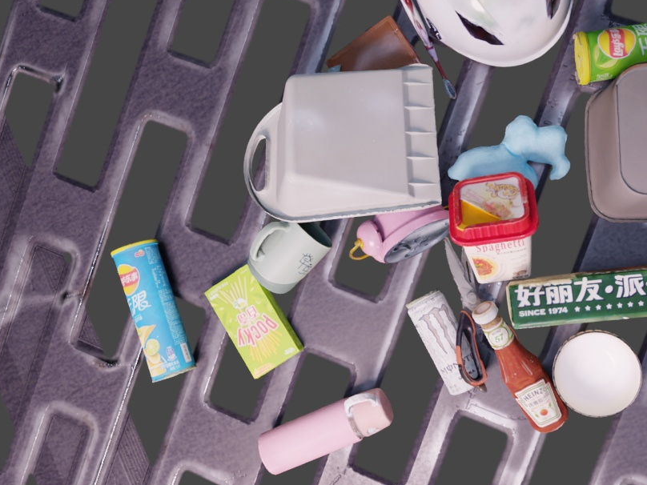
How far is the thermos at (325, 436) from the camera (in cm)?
107.5
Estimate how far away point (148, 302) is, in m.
1.096
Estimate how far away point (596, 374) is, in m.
0.978
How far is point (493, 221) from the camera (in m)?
0.941
